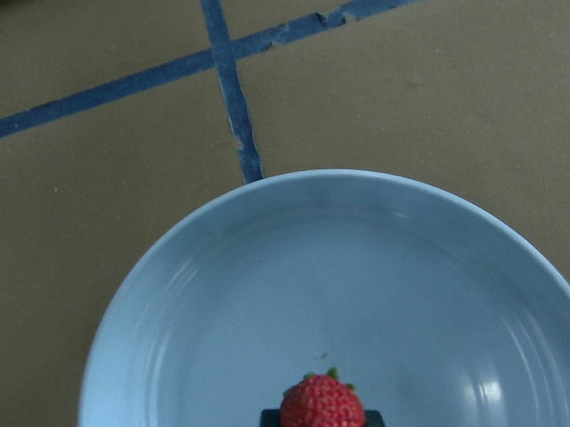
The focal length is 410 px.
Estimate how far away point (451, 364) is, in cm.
16.5
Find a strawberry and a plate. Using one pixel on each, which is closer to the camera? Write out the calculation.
Strawberry: at (319, 402), depth ~ 11.9 cm
Plate: at (372, 275), depth ~ 17.2 cm
Compare the depths: 11.9 < 17.2
Closer: strawberry
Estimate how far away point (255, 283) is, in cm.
17.9
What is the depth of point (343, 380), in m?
0.172
